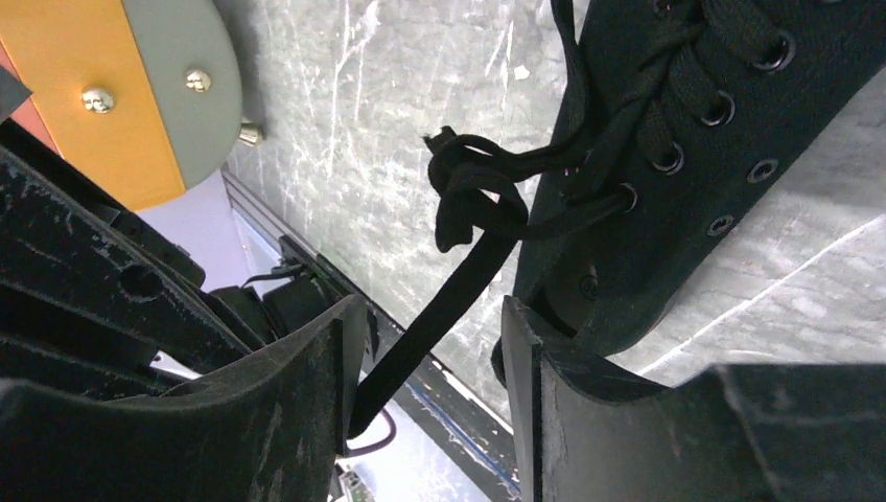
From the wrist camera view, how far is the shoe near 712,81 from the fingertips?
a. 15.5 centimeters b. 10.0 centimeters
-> b
